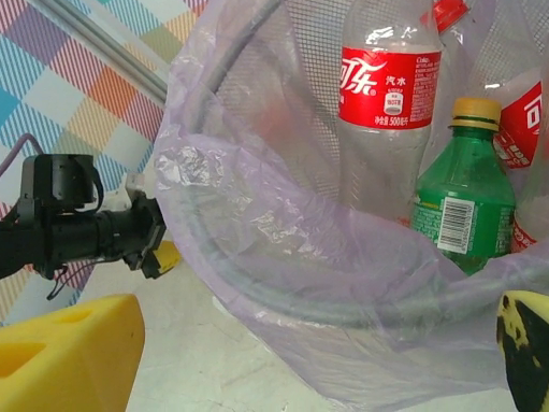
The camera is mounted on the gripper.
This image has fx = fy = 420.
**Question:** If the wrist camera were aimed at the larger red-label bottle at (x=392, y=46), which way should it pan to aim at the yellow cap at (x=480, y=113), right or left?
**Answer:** right

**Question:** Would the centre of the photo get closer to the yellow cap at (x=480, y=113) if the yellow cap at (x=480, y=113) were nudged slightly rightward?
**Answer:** no

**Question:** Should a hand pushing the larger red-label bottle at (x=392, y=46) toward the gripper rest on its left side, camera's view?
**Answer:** no

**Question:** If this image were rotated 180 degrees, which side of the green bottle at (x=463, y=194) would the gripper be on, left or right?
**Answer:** right

